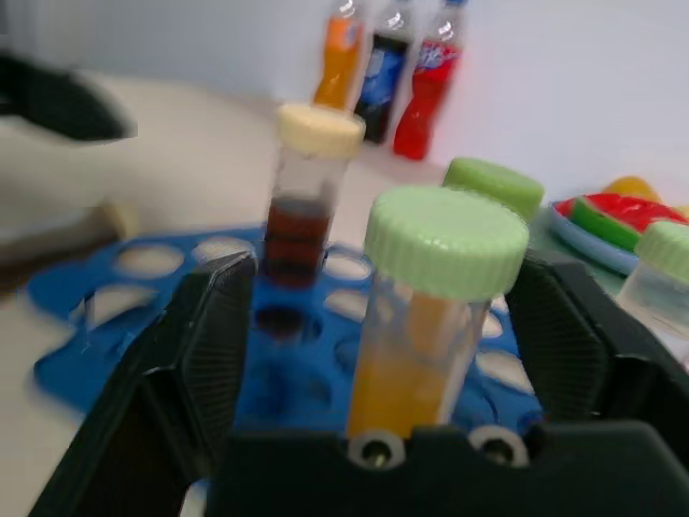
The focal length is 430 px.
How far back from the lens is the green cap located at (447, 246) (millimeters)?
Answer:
78
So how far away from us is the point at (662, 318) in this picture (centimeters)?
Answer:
14.1
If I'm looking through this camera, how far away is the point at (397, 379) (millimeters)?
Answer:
100
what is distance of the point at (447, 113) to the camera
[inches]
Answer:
25.4
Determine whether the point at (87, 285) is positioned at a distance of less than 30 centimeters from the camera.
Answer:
yes
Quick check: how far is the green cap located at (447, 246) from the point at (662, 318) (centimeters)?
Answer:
11.1
